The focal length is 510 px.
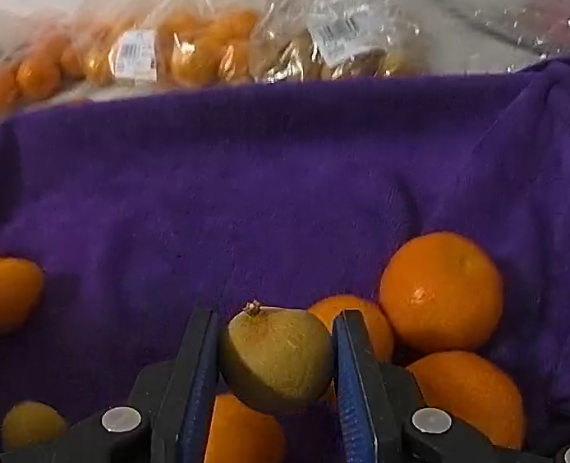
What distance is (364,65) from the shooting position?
11.12 inches

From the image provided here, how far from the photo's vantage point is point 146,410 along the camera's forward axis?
83 millimetres

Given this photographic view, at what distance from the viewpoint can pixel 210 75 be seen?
1.075 ft

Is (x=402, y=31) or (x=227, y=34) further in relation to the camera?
(x=227, y=34)

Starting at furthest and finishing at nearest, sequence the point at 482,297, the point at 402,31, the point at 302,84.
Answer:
the point at 402,31, the point at 302,84, the point at 482,297

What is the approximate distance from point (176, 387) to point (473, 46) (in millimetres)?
260

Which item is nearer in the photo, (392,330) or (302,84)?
(392,330)

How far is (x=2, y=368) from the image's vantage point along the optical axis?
0.615ft

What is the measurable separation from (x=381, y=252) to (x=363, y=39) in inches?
5.89

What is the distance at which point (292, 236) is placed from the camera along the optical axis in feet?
0.705

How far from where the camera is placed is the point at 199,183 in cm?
25.6

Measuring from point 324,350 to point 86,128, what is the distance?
23.0 centimetres

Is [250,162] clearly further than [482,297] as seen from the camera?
Yes

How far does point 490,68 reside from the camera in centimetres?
26.4

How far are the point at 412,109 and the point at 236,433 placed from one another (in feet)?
0.552

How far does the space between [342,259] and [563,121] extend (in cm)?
10.9

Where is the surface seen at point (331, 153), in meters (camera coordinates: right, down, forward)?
(0.023, -0.038, 0.246)

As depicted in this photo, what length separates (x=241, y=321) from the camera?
0.371 ft

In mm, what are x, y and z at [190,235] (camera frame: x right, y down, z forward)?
(-43, 2, 229)

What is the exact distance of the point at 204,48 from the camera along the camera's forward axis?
324 mm

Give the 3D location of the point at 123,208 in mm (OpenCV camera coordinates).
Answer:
(-83, -11, 252)

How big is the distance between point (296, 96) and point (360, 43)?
0.070 meters

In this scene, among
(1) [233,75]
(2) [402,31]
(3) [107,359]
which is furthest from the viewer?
(1) [233,75]
